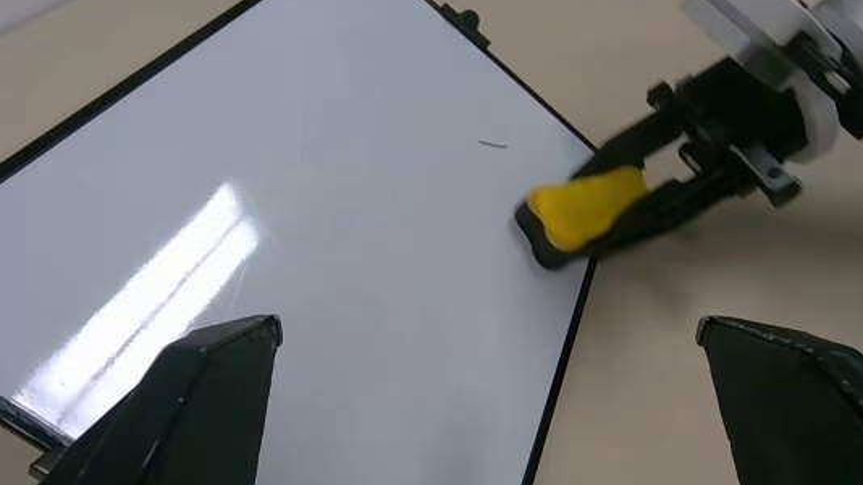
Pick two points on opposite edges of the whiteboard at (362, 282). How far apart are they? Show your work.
Real size ≈ 19.4 cm
Opposite edges: (70, 120), (551, 388)
Size in the image = √((551 − 70)² + (388 − 120)²) = 551 px
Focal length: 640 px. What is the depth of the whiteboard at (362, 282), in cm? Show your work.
Depth = focal length × real size / size in the image = 640 × 19.4 / 551 = 22.5 cm
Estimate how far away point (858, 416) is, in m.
0.068
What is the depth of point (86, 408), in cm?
16.2
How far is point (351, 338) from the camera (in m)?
0.215
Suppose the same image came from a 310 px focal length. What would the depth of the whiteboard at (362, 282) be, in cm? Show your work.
Depth = focal length × real size / size in the image = 310 × 19.4 / 551 = 10.9 cm
